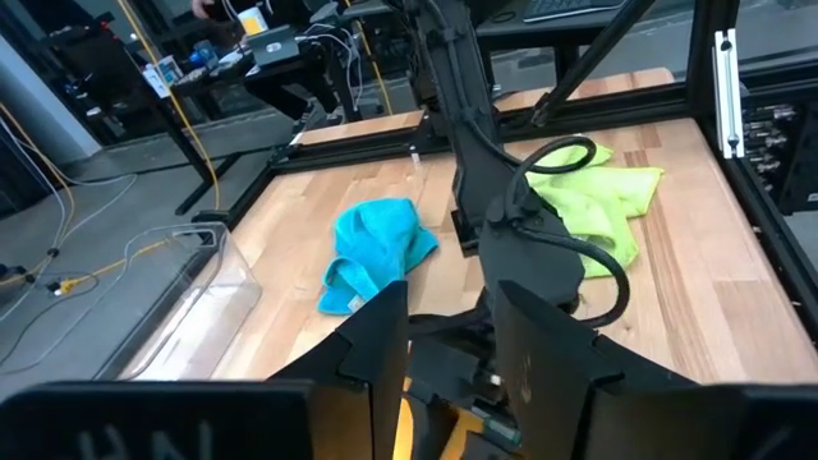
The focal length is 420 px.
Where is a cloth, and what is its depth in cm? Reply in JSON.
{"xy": [597, 196], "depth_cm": 49.1}
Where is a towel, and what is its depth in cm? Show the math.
Location: (385, 243)
Opposite edges: (324, 279), (417, 215)
Size in pixels = sqrt((417 - 324)^2 + (279 - 215)^2) = 113 px
Actual size: about 13.9 cm
Distance from the camera = focal length * actual size / size in pixels = 420 * 13.9 / 113 = 51.7 cm
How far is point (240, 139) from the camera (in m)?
3.90
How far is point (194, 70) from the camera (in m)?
2.44
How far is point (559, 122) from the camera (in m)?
0.65
